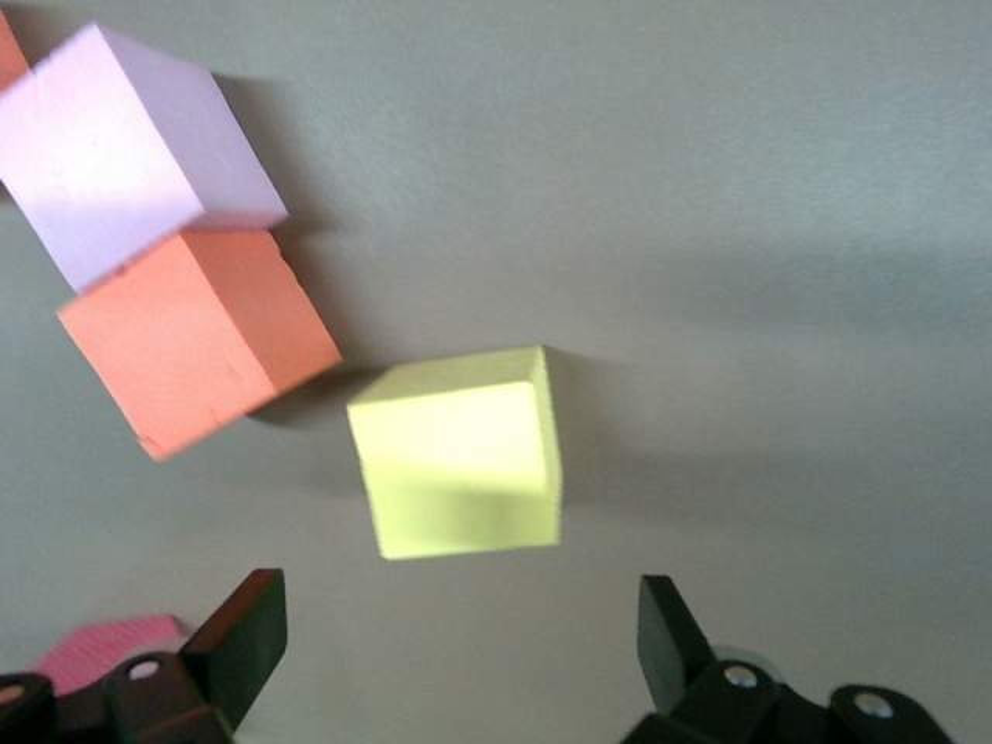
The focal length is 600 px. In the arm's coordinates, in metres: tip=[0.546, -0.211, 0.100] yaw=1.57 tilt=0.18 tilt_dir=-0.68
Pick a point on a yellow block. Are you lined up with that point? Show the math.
Yellow block: at (461, 453)
Where the gripper would land: (485, 527)
Offset right in the picture ≈ -0.008 m
Offset up in the picture ≈ 0.028 m
Picture right, in the arm's axes = (cos(yaw), sin(yaw)) = (cos(1.57), sin(1.57)) = (0.001, 1.000)
Picture up, in the arm's axes = (-sin(yaw), cos(yaw)) = (-1.000, 0.001)
Move = offset right · picture right + offset up · picture up = -0.008 · (0.001, 1.000) + 0.028 · (-1.000, 0.001) = (-0.028, -0.008) m
New position = tip + move = (0.546, -0.211) + (-0.028, -0.008) = (0.518, -0.219) m
Distance to move = √((-0.028)² + (-0.008)²) = 0.029 m
Lined up (within 0.02 m)? 0.029 ≥ 0.02, so no
